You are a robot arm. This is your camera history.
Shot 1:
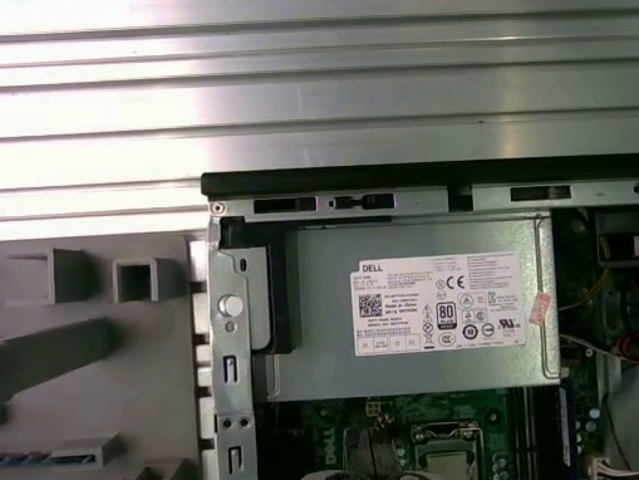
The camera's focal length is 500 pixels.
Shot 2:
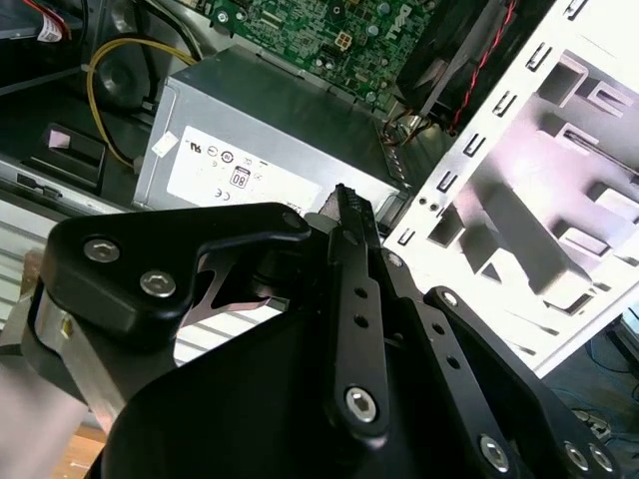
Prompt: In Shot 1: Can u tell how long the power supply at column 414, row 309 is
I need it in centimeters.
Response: about 12.1 cm

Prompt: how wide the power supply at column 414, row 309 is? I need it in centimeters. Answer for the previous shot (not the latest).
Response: about 8.1 cm

